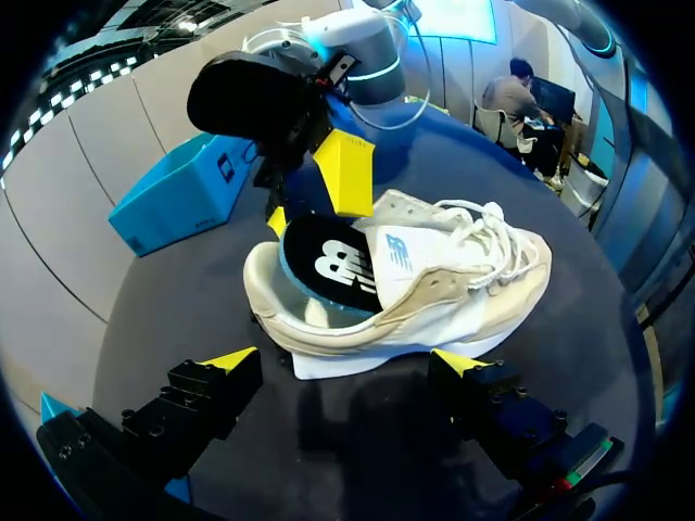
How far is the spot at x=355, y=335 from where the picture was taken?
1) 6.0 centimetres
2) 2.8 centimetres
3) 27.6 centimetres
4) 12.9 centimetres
4)
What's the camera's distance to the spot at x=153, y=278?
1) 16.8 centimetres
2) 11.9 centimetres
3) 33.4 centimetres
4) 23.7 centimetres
3)
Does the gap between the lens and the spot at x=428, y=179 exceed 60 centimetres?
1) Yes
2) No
2)
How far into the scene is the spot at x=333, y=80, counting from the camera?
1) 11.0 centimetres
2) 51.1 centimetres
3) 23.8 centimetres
1)
